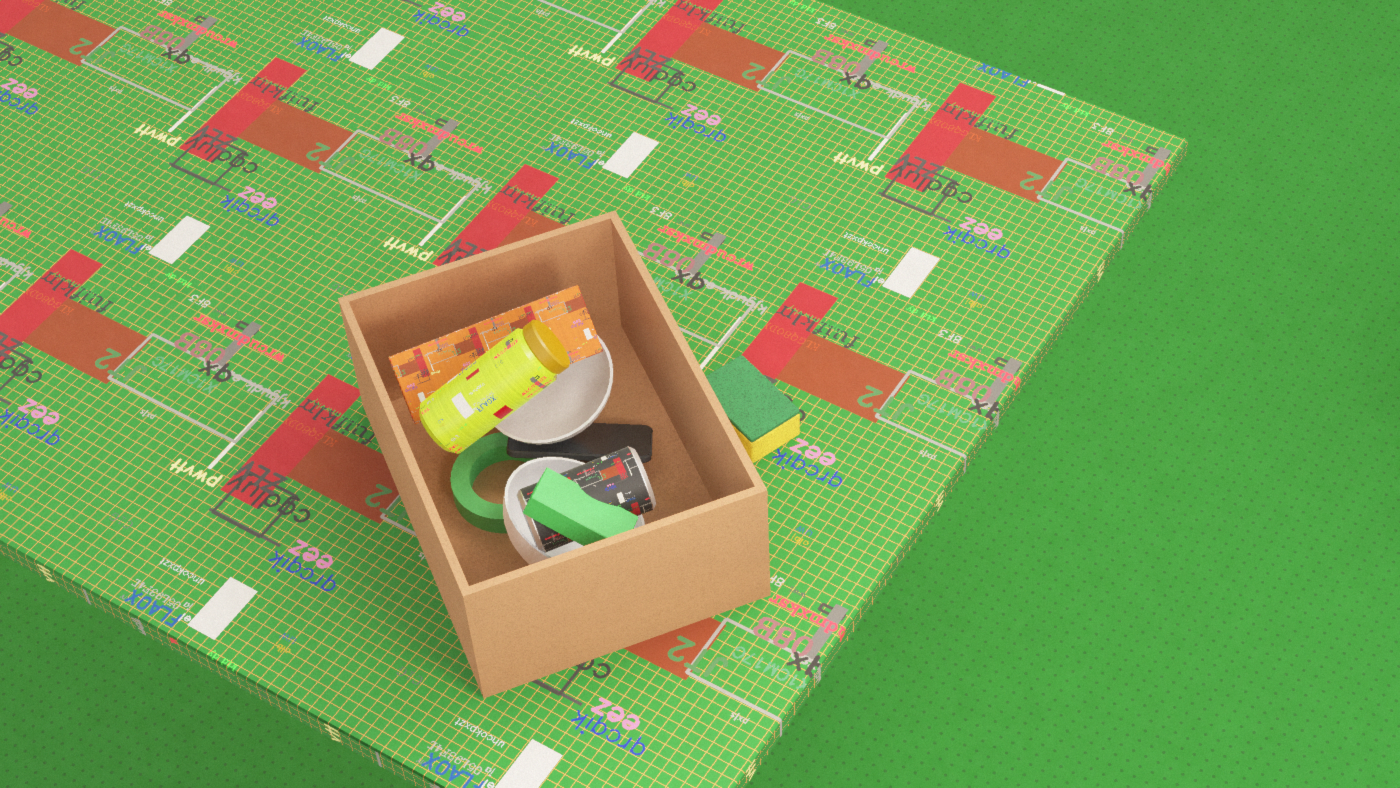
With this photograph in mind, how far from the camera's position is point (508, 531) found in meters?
2.31

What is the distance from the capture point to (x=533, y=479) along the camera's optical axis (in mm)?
2381

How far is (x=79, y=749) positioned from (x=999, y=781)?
1281 mm

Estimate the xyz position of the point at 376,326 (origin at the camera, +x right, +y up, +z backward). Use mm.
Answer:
(-332, 69, -2437)

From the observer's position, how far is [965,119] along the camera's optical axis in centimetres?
277.2

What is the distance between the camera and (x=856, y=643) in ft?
11.13

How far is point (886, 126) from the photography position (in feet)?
9.09

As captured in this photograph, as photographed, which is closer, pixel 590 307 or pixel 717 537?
pixel 717 537

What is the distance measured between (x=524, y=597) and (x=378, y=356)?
397mm

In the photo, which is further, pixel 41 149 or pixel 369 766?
pixel 369 766

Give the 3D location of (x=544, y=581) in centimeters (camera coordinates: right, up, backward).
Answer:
(-14.3, -17.3, -218.8)

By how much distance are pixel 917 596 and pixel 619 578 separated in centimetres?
127.7

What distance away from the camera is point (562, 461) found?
2388mm

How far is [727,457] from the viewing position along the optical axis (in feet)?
7.53

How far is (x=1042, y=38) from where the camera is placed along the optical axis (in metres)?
4.20

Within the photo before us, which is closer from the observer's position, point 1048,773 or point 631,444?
point 631,444

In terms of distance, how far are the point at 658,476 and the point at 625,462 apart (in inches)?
6.73
